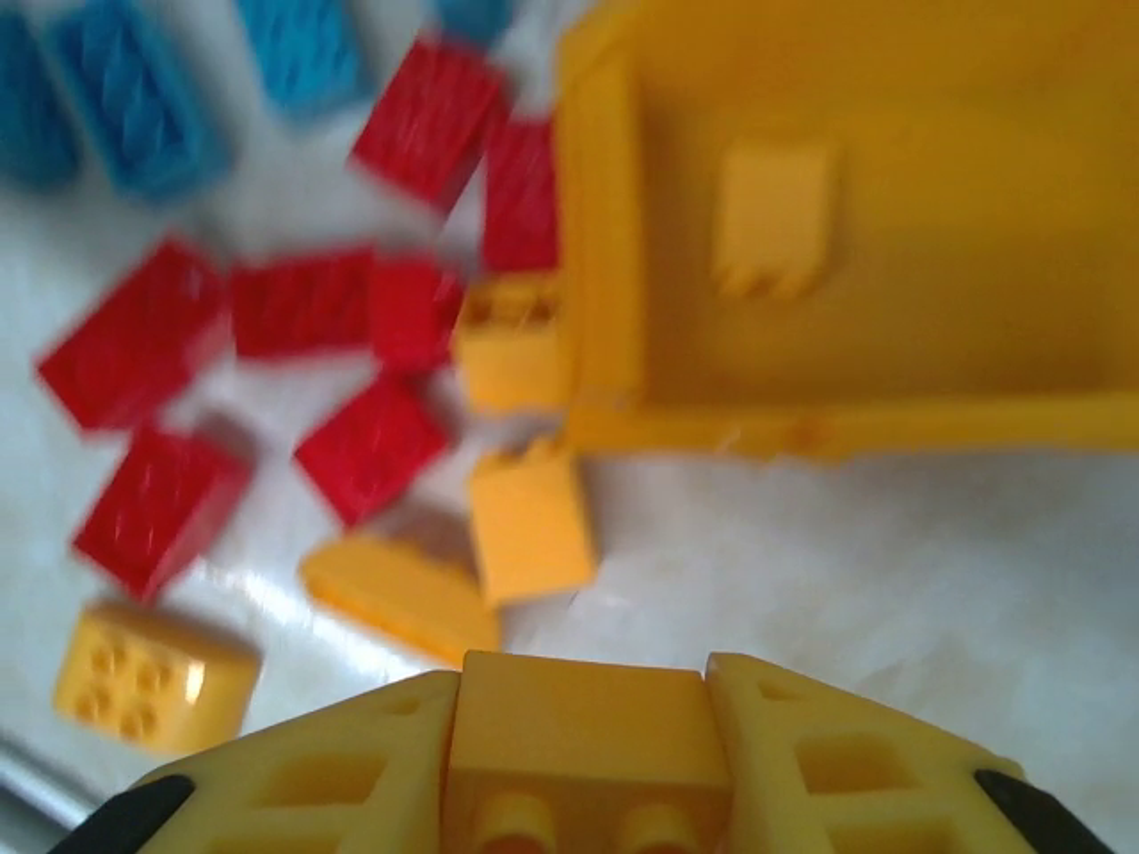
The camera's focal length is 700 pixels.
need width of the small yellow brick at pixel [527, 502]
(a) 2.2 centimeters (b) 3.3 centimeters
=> (b)
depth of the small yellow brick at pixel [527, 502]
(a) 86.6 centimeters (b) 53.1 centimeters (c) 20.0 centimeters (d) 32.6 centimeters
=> (c)
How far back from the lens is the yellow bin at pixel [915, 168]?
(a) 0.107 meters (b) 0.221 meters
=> (b)
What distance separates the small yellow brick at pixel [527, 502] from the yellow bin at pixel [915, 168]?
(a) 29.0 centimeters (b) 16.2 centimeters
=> (b)
